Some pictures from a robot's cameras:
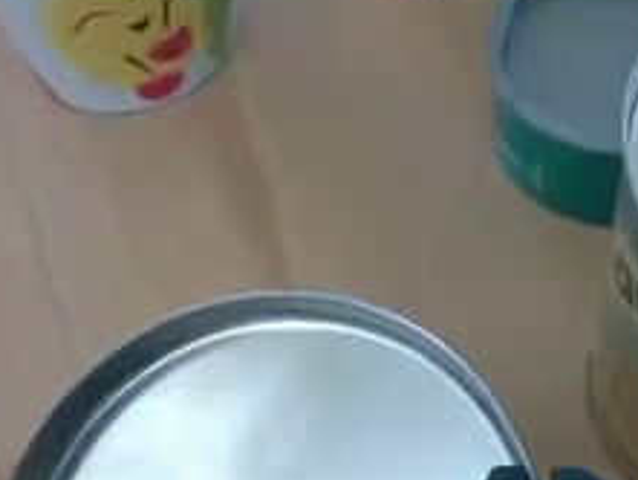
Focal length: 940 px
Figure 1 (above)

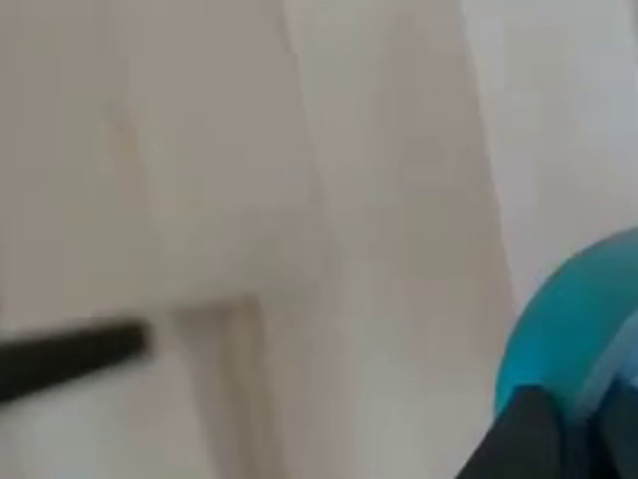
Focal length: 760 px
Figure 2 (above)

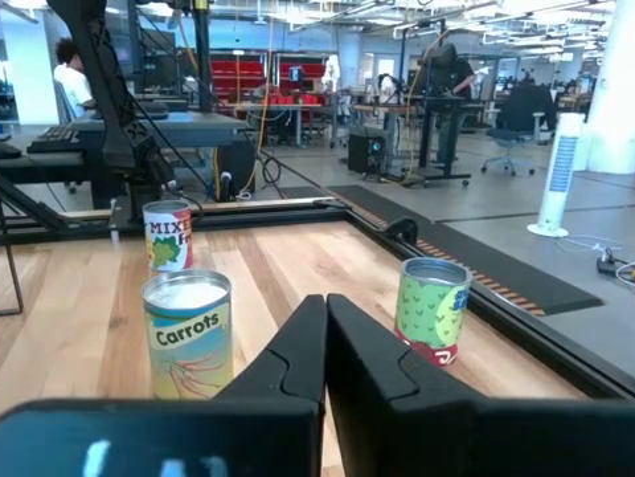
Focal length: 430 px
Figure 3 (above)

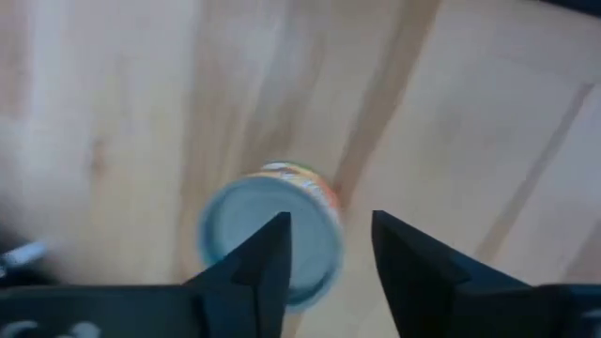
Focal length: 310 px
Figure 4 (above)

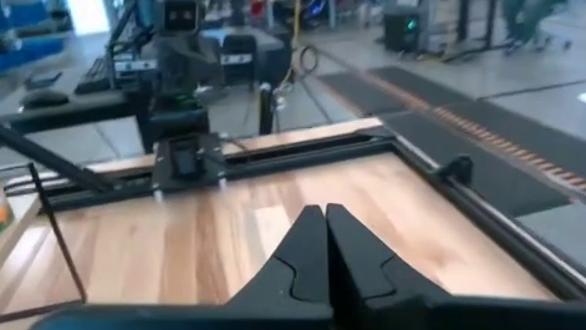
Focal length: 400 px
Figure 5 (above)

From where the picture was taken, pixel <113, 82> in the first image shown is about 0.263 m away.
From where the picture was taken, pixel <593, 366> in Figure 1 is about 0.203 m away.
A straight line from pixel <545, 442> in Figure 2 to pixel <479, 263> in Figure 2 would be 0.116 m long.
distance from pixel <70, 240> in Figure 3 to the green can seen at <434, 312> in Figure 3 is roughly 0.593 m
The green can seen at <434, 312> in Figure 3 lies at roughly 0.392 m from the camera.
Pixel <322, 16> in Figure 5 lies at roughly 5.071 m from the camera.
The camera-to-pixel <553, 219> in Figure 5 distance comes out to 2.021 m.
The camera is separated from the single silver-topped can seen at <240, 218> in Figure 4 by 0.170 m.
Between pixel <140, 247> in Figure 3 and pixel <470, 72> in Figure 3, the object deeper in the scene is pixel <470, 72> in Figure 3.
